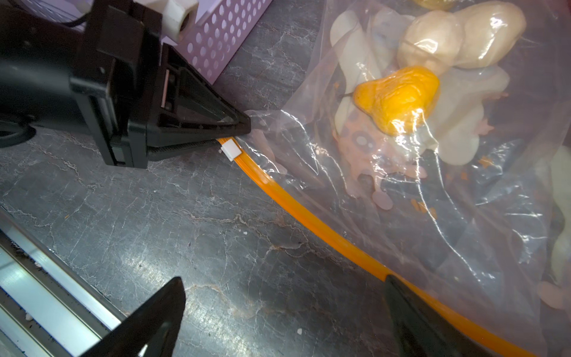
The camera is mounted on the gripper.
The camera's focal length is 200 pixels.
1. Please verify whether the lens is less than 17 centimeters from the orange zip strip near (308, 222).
No
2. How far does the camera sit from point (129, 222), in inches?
8.3 inches
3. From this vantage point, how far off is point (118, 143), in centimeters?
12.5 centimeters
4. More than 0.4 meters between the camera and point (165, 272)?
No
